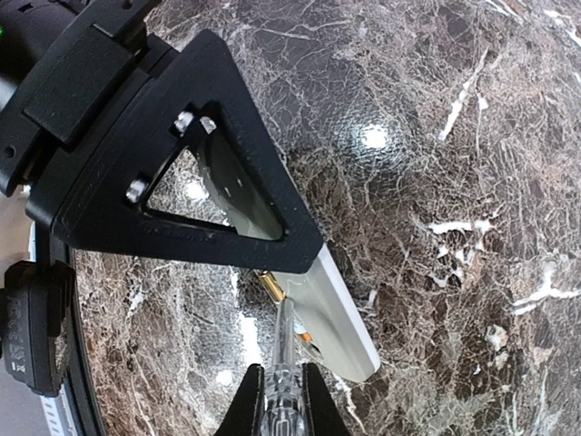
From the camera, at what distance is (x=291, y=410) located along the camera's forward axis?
0.217 ft

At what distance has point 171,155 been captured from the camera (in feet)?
0.26

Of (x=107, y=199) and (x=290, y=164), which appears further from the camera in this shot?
(x=290, y=164)

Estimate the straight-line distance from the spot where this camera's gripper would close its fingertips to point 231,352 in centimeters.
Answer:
11.1

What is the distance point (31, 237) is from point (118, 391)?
0.643 ft

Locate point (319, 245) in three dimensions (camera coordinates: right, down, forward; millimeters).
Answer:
(13, 9, 108)

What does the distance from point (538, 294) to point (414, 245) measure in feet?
0.29

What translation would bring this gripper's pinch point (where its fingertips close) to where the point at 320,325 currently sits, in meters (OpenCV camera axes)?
(0.016, -0.007, 0.031)

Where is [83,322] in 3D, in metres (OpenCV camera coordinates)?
(-0.188, 0.097, 0.242)

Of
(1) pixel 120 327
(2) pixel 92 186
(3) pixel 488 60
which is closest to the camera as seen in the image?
(2) pixel 92 186

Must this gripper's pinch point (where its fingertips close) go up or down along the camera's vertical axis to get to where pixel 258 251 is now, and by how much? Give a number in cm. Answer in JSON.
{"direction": "up", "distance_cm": 4.2}

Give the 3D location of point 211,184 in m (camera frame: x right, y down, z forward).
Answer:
(-0.025, -0.012, 0.107)

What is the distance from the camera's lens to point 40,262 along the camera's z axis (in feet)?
0.30

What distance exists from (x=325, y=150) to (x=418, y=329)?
0.12 metres

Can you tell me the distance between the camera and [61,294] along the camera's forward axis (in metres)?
0.09

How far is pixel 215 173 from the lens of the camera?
4.04 inches

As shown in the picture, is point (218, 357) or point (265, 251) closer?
point (265, 251)

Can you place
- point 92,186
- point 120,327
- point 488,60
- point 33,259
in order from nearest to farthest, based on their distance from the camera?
point 92,186 → point 33,259 → point 488,60 → point 120,327

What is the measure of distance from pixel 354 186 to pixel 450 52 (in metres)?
0.12

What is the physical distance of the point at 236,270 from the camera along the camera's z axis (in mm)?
199

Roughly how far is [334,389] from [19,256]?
17.9 cm

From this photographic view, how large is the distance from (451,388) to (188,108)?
0.633ft

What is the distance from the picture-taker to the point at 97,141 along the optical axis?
6.2 centimetres

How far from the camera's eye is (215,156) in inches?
3.94

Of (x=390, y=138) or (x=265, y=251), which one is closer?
(x=265, y=251)

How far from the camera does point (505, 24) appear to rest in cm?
15.9

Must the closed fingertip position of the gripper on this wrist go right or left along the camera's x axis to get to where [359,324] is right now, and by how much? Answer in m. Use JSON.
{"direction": "right", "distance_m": 0.032}
